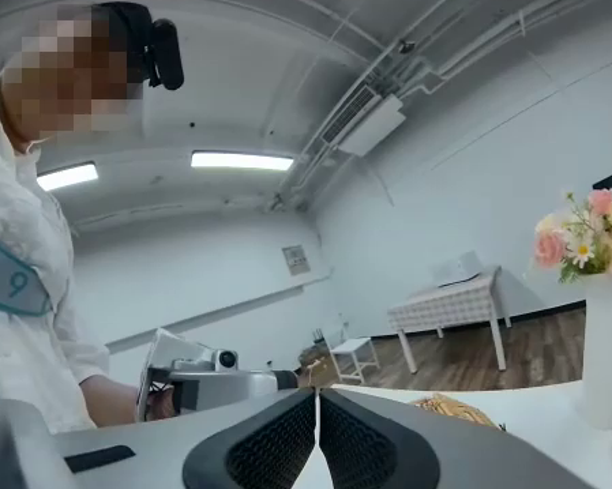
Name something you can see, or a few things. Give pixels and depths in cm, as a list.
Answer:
- box [460, 409]: 21.6 cm

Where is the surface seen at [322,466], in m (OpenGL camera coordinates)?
(0.027, -0.429, -0.258)

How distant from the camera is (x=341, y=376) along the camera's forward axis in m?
2.324

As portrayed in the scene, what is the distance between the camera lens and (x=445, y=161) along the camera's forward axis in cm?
221.0

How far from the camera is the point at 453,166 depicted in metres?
2.139

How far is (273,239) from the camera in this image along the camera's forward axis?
3.667 metres

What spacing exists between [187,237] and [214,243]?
41.5 centimetres

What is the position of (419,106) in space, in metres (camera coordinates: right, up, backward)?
(1.439, 1.885, -2.346)

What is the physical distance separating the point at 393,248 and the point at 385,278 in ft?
1.638

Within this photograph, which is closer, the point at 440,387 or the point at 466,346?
the point at 440,387

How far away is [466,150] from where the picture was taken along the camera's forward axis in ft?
6.513

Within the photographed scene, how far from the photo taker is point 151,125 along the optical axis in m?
1.893

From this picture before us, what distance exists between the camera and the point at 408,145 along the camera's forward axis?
2.558m

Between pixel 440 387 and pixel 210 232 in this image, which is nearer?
pixel 440 387

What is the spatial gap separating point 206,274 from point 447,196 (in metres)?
3.376

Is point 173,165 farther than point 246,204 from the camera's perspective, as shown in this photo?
No

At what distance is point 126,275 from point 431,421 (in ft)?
10.770

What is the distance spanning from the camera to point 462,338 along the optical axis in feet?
6.385
